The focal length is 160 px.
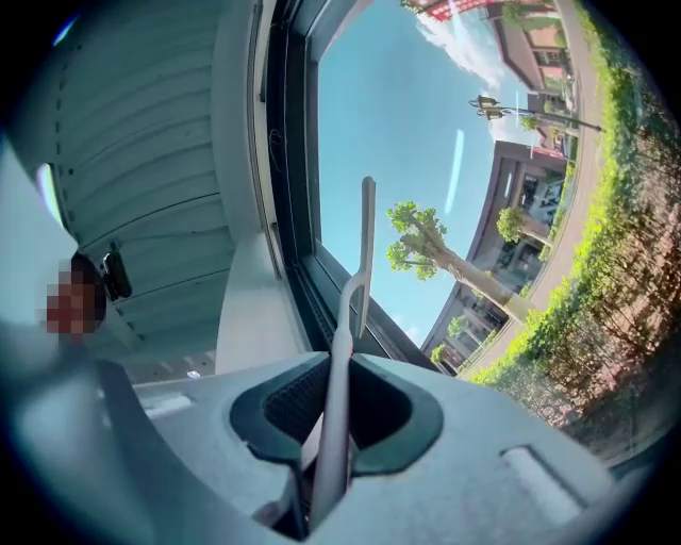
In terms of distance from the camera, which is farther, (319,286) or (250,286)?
(250,286)

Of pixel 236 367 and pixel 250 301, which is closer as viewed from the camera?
pixel 236 367

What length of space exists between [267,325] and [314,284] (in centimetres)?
16.7

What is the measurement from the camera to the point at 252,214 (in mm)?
1003

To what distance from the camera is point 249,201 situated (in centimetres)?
95.5

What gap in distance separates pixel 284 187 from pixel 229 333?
1.371 ft

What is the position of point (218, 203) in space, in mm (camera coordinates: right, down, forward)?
(-993, -556, 1049)

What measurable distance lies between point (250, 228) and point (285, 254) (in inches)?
30.40

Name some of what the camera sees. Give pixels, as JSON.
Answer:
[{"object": "gray handle", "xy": [338, 405]}]

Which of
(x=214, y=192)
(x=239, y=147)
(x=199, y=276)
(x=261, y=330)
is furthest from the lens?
(x=199, y=276)

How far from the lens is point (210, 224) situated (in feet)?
3.57

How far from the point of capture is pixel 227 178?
0.88 metres

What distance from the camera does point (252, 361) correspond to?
1.015ft

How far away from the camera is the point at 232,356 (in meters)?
0.31

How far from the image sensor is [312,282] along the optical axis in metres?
0.44

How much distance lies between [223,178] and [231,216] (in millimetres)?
287

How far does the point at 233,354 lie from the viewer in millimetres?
317

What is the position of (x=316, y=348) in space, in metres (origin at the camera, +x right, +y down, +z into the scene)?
(-0.055, 0.161, 0.322)
